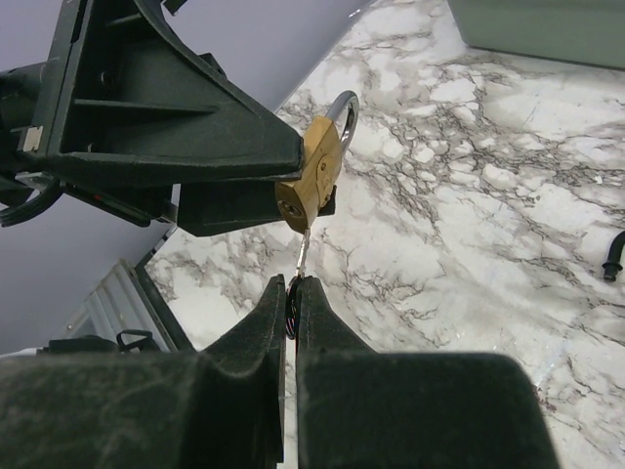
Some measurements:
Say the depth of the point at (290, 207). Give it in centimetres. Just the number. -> 14.4
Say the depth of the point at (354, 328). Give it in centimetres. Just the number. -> 38.9
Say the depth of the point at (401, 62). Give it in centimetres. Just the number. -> 54.6
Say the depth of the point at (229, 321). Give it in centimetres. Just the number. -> 47.5
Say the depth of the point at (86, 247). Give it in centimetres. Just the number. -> 61.1
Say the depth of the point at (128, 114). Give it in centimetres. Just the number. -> 13.4
